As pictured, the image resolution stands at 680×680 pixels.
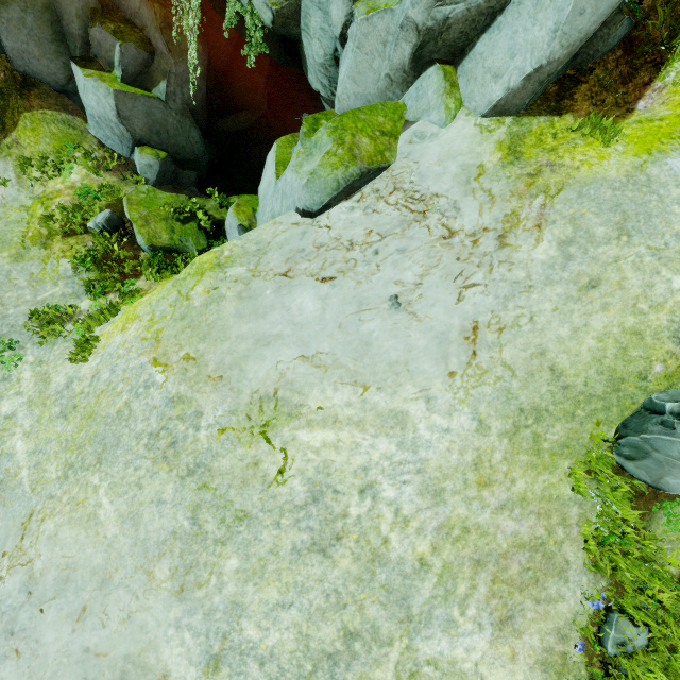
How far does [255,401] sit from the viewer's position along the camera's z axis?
592cm

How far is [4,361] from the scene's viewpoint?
30.1 feet

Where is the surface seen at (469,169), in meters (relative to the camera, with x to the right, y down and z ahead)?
(2.32, -3.06, 6.11)

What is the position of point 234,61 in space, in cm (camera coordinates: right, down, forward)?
(-405, -1068, 1302)

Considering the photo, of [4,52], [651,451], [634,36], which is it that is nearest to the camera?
[651,451]

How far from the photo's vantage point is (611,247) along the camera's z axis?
5223 millimetres

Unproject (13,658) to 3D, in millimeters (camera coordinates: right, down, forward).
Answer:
(-5702, 5553, 5934)

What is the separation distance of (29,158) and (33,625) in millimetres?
13477

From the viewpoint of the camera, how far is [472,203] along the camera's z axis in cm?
591

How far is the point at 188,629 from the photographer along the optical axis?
5.46 m

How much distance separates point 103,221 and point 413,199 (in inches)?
379

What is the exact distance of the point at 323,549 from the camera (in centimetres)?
530

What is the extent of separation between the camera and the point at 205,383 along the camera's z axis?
6.38m

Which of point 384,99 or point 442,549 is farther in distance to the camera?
point 384,99

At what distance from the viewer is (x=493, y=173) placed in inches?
235

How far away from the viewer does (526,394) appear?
519 centimetres

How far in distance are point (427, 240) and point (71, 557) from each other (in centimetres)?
854

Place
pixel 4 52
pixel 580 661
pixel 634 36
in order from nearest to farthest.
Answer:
pixel 580 661 < pixel 634 36 < pixel 4 52

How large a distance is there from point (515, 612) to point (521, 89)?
825 centimetres

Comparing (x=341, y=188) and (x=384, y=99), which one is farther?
(x=384, y=99)

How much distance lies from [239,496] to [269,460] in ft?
2.53

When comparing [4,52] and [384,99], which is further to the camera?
[4,52]

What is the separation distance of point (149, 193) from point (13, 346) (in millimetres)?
6204
